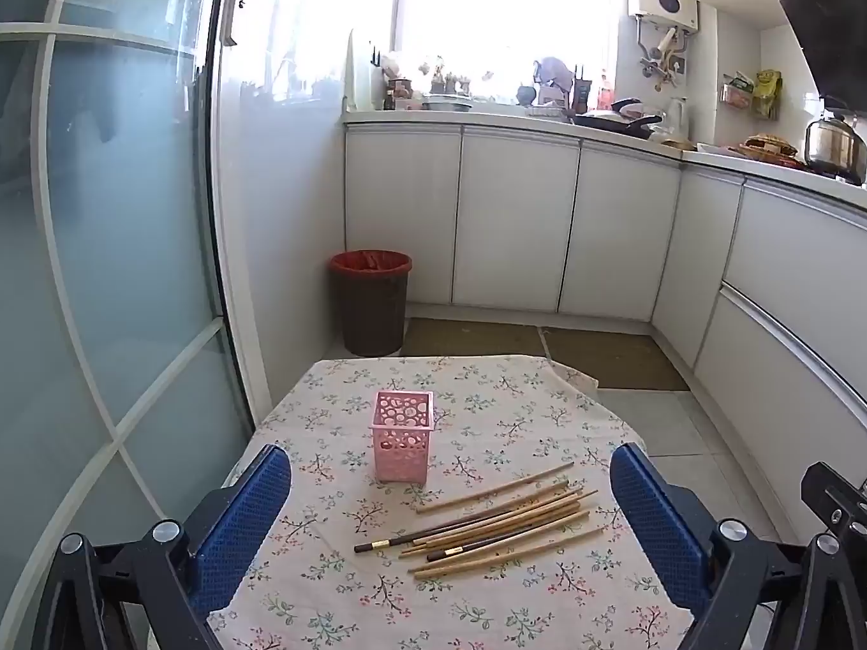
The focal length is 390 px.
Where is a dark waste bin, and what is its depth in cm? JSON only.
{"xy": [369, 280], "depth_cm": 113.5}
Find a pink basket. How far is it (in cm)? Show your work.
Pixel: (397, 457)
Edge pixels: (400, 481), (403, 391)
Size in the image = √((403 - 400)² + (481 - 391)²) = 90 px
True size ≈ 12.1 cm
Depth = focal length × true size / size in the image = 390 × 12.1 / 90 = 52.4 cm
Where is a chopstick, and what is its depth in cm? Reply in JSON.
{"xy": [472, 497], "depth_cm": 48.3}
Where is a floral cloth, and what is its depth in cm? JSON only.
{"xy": [529, 647], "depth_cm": 30.0}
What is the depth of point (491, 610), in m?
0.34
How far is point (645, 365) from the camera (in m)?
1.32
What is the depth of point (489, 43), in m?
1.53
